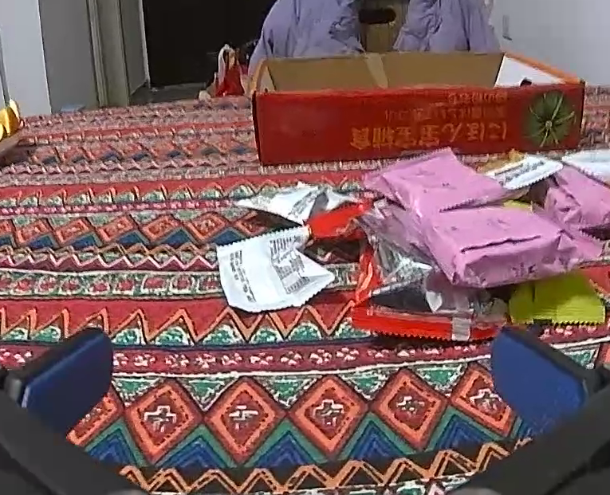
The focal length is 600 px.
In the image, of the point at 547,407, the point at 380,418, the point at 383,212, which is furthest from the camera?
the point at 383,212

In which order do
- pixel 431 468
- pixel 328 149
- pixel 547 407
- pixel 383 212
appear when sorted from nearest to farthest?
pixel 547 407
pixel 431 468
pixel 383 212
pixel 328 149

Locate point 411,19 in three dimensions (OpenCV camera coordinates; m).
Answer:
(0.257, -0.540, 1.334)

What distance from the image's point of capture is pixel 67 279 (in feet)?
1.194

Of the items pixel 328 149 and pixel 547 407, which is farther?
pixel 328 149

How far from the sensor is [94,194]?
50.4 centimetres

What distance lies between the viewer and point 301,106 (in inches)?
20.61

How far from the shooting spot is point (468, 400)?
0.251m

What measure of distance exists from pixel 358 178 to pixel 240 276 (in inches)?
7.73

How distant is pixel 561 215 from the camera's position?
1.269ft

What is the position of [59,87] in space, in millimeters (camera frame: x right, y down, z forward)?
(-1281, -811, 2836)

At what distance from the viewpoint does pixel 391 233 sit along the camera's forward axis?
33.6cm

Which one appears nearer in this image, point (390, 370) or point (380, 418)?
point (380, 418)

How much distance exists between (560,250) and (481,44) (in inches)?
48.05

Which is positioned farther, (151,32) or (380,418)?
(151,32)

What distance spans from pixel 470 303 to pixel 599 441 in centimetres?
22.4

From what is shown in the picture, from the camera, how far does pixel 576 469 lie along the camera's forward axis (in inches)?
2.71

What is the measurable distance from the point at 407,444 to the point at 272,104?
36.5 centimetres

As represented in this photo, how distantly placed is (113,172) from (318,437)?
402 mm

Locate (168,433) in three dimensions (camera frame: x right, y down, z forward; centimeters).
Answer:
(-5.7, 8.0, 24.1)

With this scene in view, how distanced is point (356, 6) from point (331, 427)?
1.275 metres

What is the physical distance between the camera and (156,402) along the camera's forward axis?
0.848 ft

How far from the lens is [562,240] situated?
288mm
